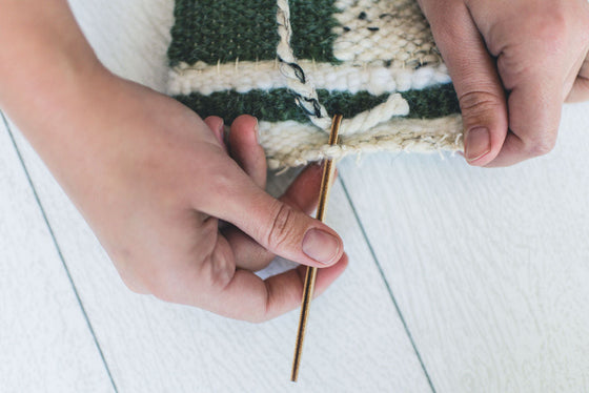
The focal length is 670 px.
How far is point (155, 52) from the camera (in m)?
0.32
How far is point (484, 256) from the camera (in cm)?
30.6
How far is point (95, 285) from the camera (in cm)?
31.0
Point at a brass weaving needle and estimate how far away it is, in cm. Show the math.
Pixel: (313, 270)
Endpoints: (292, 379), (339, 115)
Size in the image = √((339 - 292)² + (379 - 115)²) = 268 px
Real size ≈ 11.2 cm
Distance = focal length · real size / size in the image = 670 · 11.2 / 268 = 28.0 cm
